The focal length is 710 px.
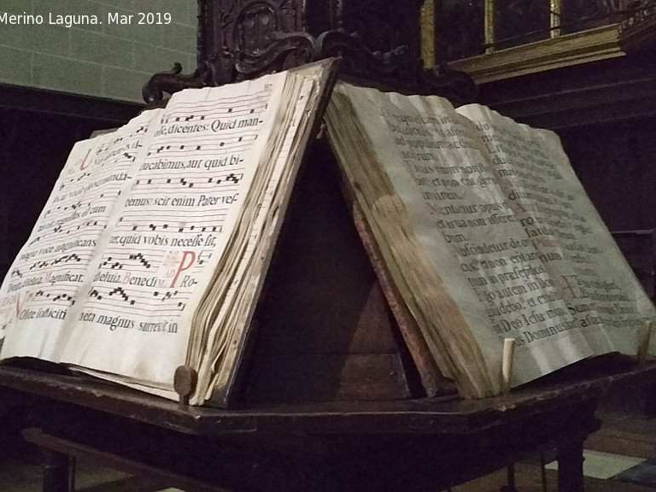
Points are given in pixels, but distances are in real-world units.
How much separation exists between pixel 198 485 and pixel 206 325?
0.83ft

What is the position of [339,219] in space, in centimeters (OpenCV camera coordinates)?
(2, -4, 106)

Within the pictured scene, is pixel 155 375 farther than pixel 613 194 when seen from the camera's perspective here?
No

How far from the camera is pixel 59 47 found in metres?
4.31

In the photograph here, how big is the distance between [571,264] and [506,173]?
181 mm

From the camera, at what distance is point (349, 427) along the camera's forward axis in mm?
781

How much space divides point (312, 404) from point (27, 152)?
13.0 feet

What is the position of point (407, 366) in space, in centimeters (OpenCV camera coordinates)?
(10, 16, 93)

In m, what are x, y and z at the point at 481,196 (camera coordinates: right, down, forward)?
(0.24, -0.08, 1.12)

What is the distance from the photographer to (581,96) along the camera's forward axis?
5.38 m

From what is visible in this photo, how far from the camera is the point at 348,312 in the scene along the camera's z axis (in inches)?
38.8

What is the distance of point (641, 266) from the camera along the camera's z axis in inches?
195

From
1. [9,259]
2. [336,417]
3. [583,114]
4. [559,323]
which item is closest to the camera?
[336,417]

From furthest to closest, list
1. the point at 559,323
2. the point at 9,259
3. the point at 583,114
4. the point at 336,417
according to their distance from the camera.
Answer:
1. the point at 583,114
2. the point at 9,259
3. the point at 559,323
4. the point at 336,417

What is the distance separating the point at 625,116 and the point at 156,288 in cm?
498

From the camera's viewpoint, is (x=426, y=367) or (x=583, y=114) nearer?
(x=426, y=367)

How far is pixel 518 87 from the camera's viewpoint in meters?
5.70

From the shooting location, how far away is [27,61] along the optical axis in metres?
4.17

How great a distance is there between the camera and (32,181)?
170 inches

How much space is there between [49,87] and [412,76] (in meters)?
3.31

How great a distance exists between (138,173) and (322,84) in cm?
35

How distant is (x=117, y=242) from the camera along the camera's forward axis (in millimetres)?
1050

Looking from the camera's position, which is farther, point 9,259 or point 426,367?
point 9,259
